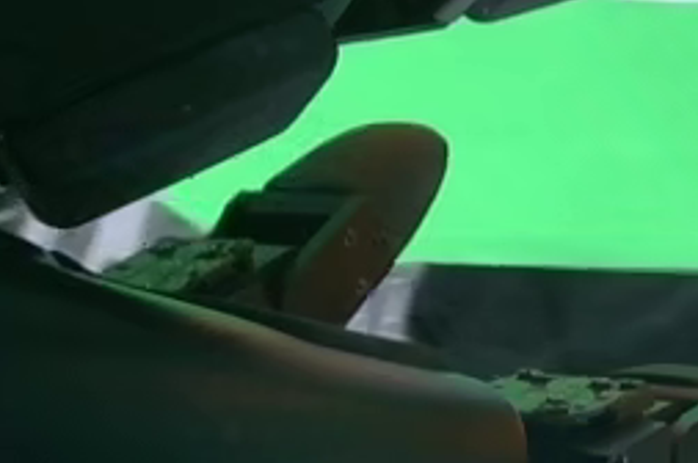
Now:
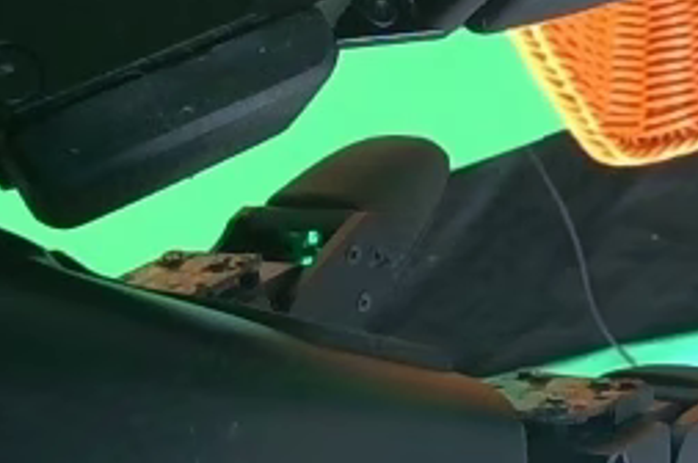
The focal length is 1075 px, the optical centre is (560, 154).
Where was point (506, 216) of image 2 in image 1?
out of view
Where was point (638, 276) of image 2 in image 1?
out of view
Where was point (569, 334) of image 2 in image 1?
out of view
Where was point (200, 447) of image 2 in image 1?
on the gripper
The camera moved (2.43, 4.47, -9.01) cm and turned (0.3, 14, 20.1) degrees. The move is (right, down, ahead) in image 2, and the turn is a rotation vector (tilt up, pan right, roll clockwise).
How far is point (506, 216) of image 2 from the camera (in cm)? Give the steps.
In image 1: out of view, so can't triangulate
Depth ≈ 93.7 cm
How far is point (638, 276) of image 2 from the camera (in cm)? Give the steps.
In image 1: out of view, so can't triangulate
Depth ≈ 91.2 cm
